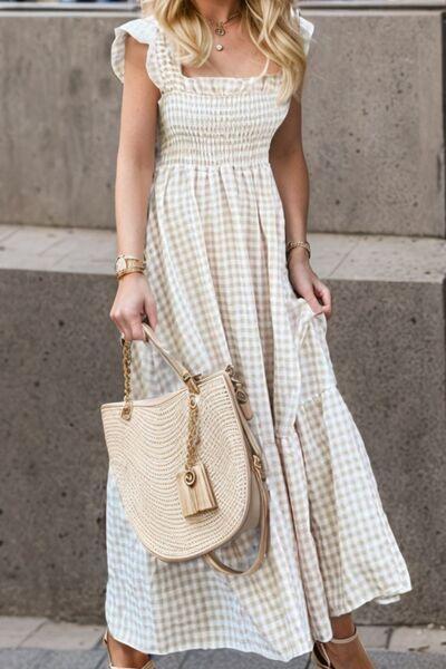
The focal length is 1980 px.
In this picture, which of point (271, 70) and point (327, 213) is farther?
point (327, 213)

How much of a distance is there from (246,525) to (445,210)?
211 cm

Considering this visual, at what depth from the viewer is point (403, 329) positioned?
5.94 meters

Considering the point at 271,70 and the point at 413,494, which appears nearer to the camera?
the point at 271,70

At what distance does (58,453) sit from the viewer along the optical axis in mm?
6365

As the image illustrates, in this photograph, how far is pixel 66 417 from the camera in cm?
631

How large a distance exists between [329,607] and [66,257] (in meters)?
1.88

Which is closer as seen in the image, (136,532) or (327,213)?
(136,532)

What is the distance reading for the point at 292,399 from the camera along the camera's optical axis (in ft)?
15.7

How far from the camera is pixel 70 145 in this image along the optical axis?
21.8 feet

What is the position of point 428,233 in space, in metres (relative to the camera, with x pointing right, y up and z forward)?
(0.66, 0.32, 6.36)

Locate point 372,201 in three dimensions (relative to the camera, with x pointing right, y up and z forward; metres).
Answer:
(0.48, 0.43, 6.36)

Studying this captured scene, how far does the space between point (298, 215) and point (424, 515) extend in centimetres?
142

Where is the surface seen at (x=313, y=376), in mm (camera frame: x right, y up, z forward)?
(222, -102, 4831)

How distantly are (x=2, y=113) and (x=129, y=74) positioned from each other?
2.01 m

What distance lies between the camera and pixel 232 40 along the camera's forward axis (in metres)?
4.74

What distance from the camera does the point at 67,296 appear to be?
6181 mm

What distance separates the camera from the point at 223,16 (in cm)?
473

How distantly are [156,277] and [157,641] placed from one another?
914 mm

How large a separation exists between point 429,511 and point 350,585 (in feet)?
4.23

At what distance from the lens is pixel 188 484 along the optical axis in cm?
452
